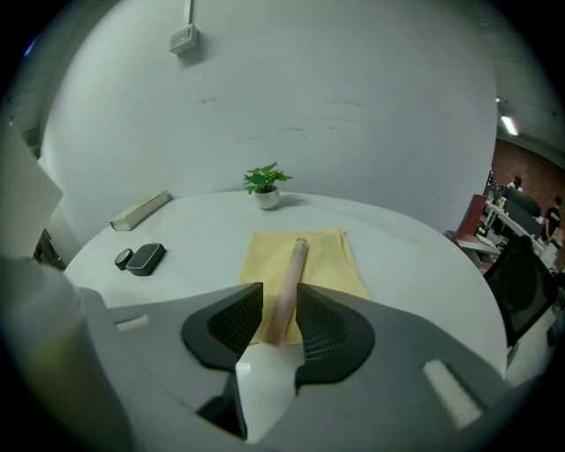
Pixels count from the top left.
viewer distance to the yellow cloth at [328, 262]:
15.4 centimetres.
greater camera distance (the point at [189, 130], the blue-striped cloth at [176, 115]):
No blue-striped cloth in view.
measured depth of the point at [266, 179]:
26.8 centimetres.
